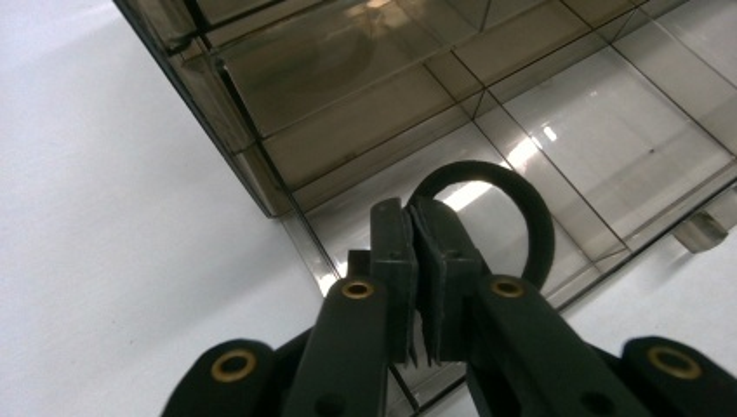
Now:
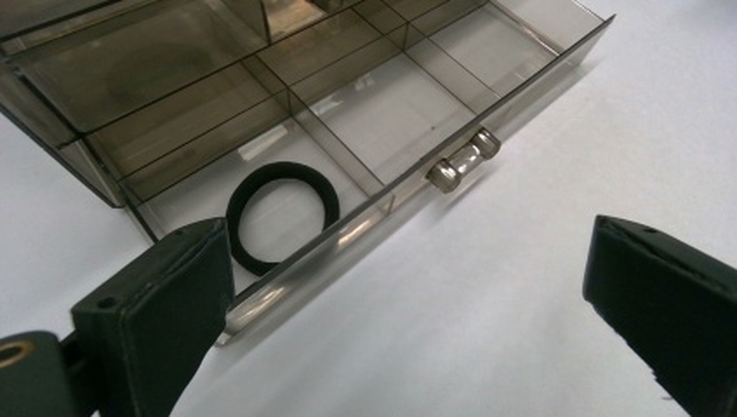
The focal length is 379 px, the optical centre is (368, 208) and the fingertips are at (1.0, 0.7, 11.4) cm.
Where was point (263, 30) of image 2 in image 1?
[481, 19]
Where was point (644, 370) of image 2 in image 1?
out of view
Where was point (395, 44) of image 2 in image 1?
[603, 36]
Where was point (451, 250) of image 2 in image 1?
[684, 325]
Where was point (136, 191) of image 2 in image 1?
[297, 201]
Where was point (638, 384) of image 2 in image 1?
out of view
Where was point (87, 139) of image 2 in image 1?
[264, 144]
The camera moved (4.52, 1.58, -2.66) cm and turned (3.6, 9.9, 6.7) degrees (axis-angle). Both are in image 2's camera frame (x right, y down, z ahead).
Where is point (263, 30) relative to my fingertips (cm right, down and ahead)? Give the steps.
Match in image 1: (481, 19)
Lens distortion: small
With the camera's turn undone = (481, 19) rotated by (-3.6, -9.9, -6.7) degrees = (391, 46)
Disparity in x = 391 - 263 = 128 px
Pixels from centre = 391 - 368 = 23 px
Depth = (focal length · move right - pixels from centre · move ahead) / disparity = (379 · 4.52 - 23 · (-2.66)) / 128 = (1713.08 - (-61.18)) / 128 = 1774.26 / 128 = 13.9 cm
Right of the camera = (x - centre x) · depth / focal length = (263 - 368) · 13.9 / 379 = -3.9 cm
Down from the camera = (y - centre y) · depth / focal length = (30 - 208) · 13.9 / 379 = -6.5 cm
Offset = (right, down, depth) - fingertips = (-3.9, -6.5, 13.9) - (1.0, 0.7, 11.4) = (-4.9, -7.2, 2.5) cm
Between the fingers? no
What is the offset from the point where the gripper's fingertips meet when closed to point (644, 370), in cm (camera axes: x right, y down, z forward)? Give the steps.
Match in image 1: out of view, so can't triangulate
Estimated depth ≈ 13.5 cm
Right of the camera = (x - centre x) · depth / focal length = (644 - 368) · 13.5 / 379 = 9.8 cm
Down from the camera = (y - centre y) · depth / focal length = (370 - 208) · 13.5 / 379 = 5.8 cm
Offset = (right, down, depth) - fingertips = (9.8, 5.8, 13.5) - (1.0, 0.7, 11.4) = (8.8, 5.1, 2.1) cm
Between the fingers? no
